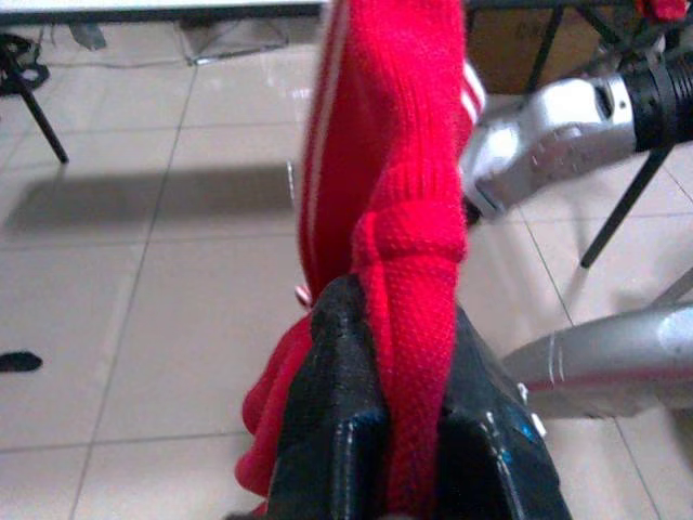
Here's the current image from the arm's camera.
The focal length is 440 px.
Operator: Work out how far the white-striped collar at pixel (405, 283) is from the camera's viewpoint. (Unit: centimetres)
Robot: Its depth is about 6.3 centimetres.
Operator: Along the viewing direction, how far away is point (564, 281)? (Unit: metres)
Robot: I'd estimate 1.137 metres.
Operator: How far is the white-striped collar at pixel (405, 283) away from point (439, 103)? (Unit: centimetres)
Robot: ~3.5 centimetres
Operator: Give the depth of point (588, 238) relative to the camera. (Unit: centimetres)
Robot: Roughly 121.7 centimetres.
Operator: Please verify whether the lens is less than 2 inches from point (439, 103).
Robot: no
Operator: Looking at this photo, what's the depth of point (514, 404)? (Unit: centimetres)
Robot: Around 6.2 centimetres.
